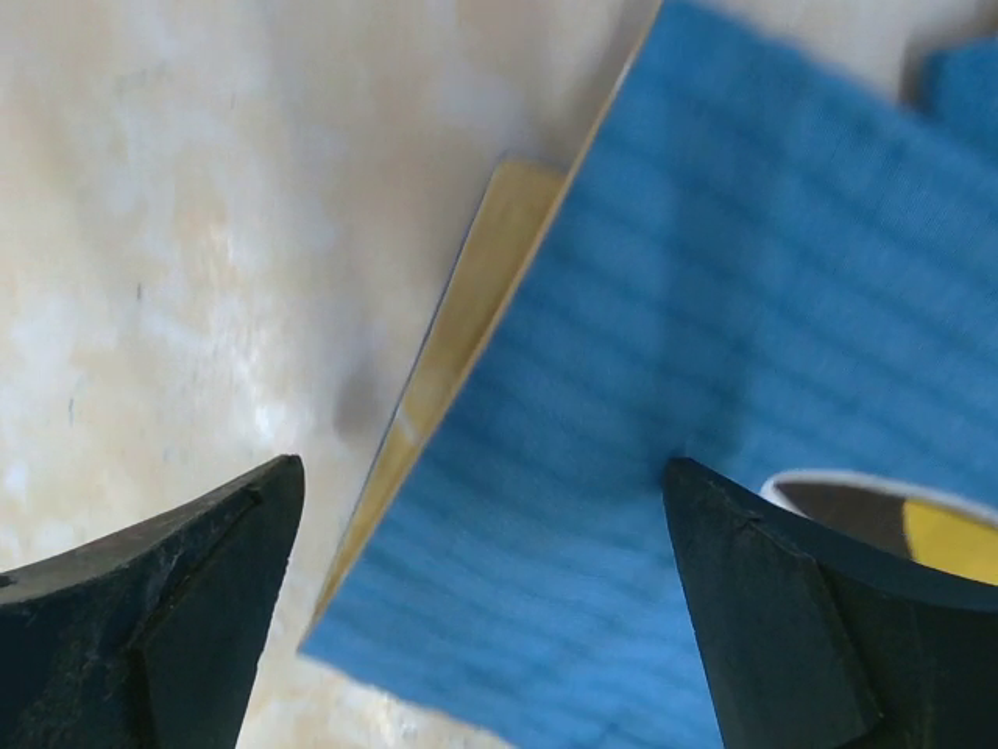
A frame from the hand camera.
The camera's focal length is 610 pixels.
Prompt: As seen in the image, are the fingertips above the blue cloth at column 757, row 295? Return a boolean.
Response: False

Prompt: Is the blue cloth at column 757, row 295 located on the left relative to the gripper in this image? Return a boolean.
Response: False

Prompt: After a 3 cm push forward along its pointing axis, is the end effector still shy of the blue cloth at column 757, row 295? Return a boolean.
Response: False

